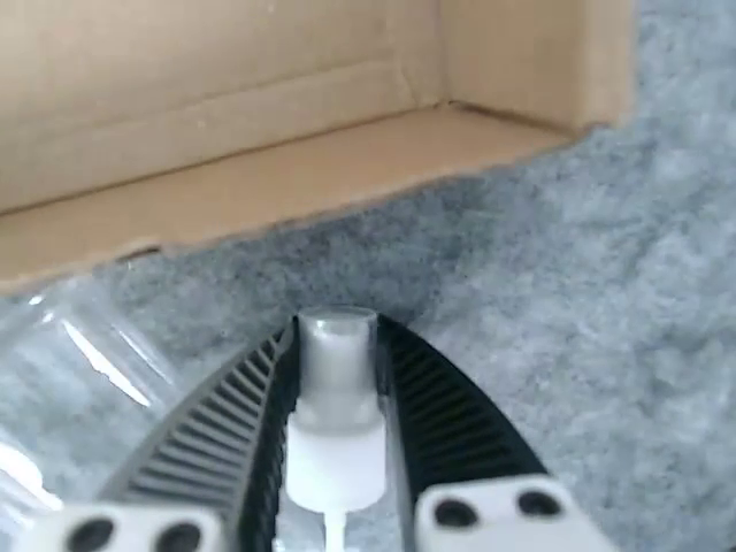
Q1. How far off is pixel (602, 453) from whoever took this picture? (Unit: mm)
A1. 145 millimetres

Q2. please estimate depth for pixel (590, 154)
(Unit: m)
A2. 0.118 metres

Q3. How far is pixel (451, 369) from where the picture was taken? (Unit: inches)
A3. 4.2 inches

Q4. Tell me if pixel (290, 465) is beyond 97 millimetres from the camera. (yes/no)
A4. yes

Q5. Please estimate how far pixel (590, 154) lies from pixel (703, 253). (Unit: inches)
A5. 1.6 inches

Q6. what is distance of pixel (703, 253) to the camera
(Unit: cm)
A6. 12.7 centimetres

